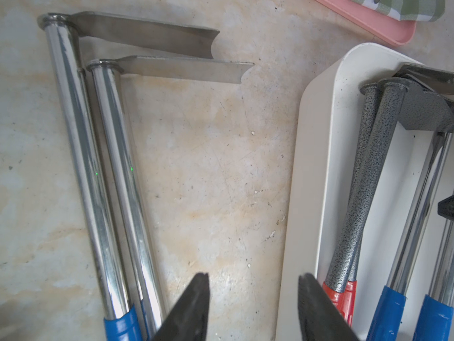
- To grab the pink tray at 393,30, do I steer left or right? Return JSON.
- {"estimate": "right"}
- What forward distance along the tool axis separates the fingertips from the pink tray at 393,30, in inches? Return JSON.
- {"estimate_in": 11.9}
